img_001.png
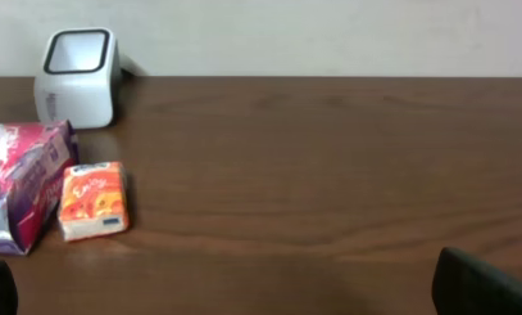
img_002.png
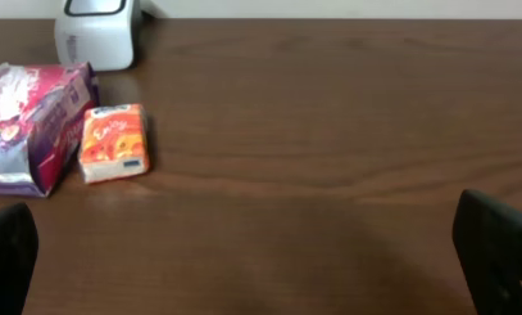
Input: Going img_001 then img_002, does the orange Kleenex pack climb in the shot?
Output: Yes
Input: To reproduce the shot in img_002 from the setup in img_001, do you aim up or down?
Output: Down
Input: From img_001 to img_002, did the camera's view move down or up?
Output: Down
